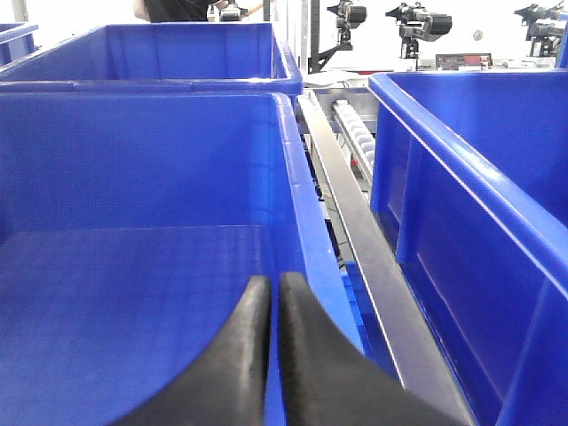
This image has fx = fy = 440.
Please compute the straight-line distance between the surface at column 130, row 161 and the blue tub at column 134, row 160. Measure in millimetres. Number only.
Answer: 4
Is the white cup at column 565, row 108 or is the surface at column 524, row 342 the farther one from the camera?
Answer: No white cup in this image
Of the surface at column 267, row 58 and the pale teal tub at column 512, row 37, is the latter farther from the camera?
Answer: No pale teal tub visible
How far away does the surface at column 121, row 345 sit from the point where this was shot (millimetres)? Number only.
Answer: 354
